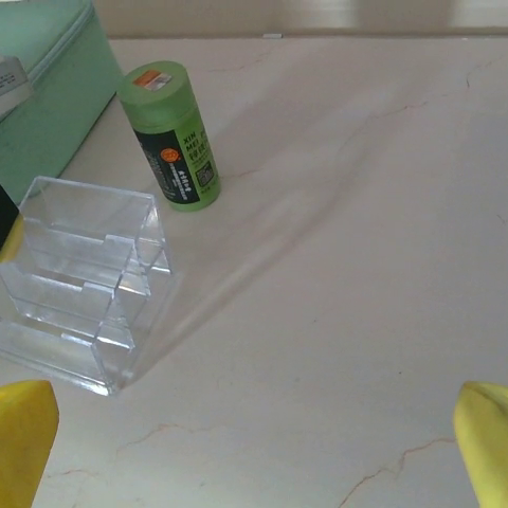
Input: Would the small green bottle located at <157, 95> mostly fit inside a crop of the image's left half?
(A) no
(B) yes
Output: (B) yes
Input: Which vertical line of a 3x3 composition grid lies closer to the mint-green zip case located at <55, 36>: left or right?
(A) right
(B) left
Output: (B) left
